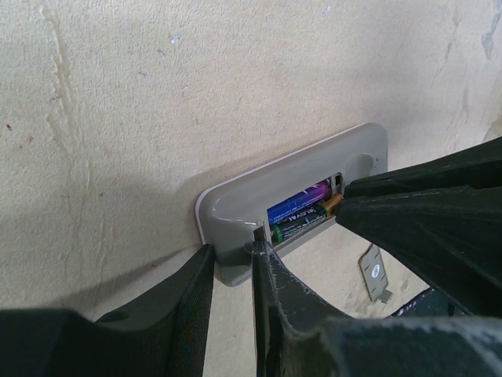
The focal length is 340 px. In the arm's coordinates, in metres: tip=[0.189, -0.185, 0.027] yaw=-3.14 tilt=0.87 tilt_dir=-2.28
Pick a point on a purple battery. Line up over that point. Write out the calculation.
Purple battery: at (318, 192)
Spot straight below the gripper: (237, 246)
Error right in the picture ≈ 0.050 m
Error up in the picture ≈ 0.018 m
Picture right, in the arm's axes = (cos(yaw), sin(yaw)) = (cos(-3.14), sin(-3.14)) = (-1.000, -0.002)
Picture up, in the arm's axes = (-sin(yaw), cos(yaw)) = (0.002, -1.000)
Move = error right × picture right + error up × picture up = 0.050 × (-1.000, -0.002) + 0.018 × (0.002, -1.000) = (-0.050, -0.018) m
Goal = tip + move = (0.189, -0.185) + (-0.050, -0.018) = (0.139, -0.203) m
Length of the move = √((-0.050)² + (-0.018)²) = 0.053 m
Lined up before the move (within 0.02 m)? 0.053 ≥ 0.02, so no
